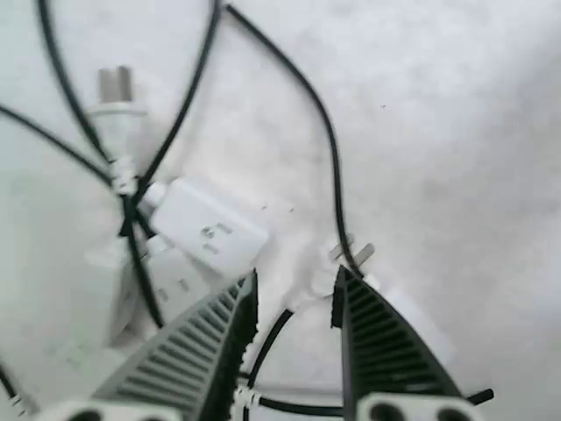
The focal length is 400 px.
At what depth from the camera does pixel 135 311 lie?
0.657ft

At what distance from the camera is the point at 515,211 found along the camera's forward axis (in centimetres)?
16.6

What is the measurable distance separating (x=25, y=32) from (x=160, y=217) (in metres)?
0.09

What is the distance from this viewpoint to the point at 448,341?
19.6 centimetres

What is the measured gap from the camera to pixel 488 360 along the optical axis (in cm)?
20.2

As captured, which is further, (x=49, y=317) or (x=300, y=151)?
(x=49, y=317)

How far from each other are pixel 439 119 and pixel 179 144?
10.3 centimetres

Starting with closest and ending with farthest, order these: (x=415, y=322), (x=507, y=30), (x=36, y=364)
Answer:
(x=507, y=30) < (x=415, y=322) < (x=36, y=364)

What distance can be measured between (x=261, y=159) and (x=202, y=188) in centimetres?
2.7

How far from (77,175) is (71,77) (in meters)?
0.04

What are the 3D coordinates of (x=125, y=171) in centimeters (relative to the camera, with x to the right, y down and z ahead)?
(-5.8, -1.3, 15.8)

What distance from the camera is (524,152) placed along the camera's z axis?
15.6 centimetres

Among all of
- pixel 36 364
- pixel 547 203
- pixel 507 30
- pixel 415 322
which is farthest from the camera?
pixel 36 364

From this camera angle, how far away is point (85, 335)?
0.642 feet

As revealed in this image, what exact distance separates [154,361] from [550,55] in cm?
16.2

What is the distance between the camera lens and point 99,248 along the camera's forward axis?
0.18m

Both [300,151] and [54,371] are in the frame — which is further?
[54,371]

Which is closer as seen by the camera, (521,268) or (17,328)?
(521,268)

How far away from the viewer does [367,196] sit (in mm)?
166

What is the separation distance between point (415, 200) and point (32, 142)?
0.17m

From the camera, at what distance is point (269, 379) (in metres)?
0.21

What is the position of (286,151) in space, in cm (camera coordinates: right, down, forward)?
(0.6, -2.2, 16.3)

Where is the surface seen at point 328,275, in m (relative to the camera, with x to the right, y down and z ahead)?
(0.026, 0.032, 0.180)
